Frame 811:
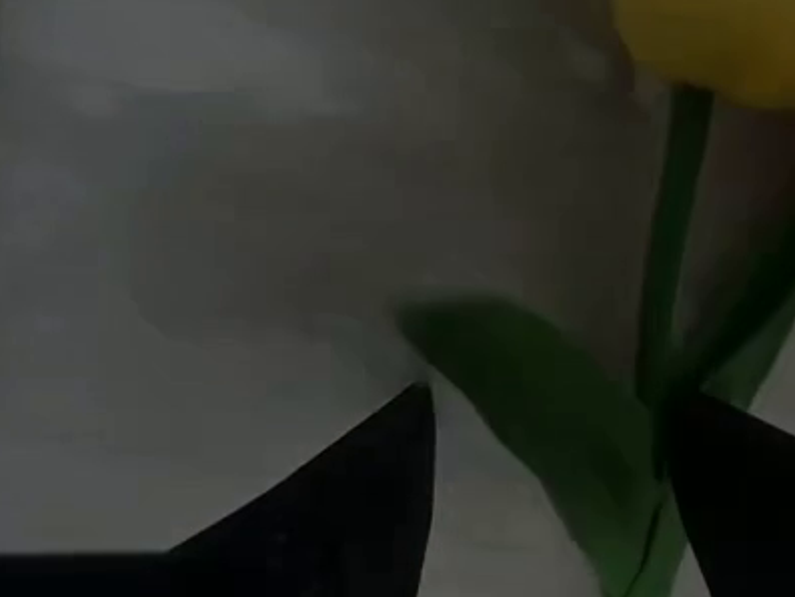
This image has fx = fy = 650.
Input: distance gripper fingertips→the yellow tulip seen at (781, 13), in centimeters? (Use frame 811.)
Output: 6.8 cm
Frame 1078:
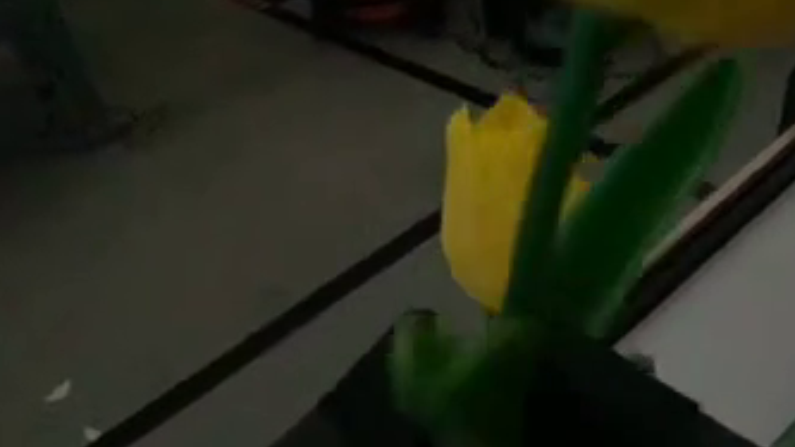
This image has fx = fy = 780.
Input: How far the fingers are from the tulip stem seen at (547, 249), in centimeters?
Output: 1.9 cm
